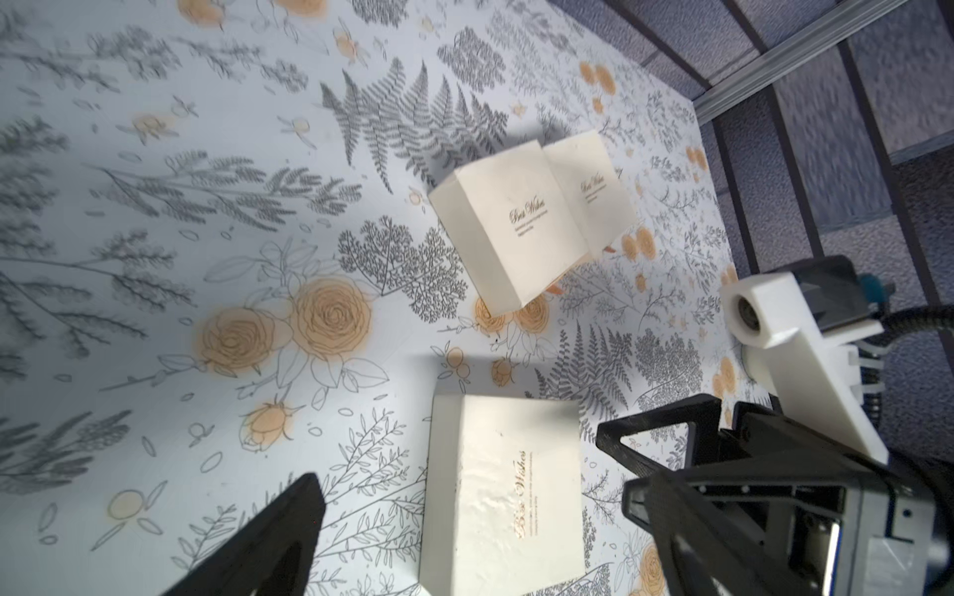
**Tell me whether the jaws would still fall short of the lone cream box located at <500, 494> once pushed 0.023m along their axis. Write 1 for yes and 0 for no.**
1

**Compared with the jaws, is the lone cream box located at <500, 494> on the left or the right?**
My answer: right.

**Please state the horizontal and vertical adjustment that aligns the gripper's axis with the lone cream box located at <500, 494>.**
Move the gripper 0.011m to the right and 0.080m down.

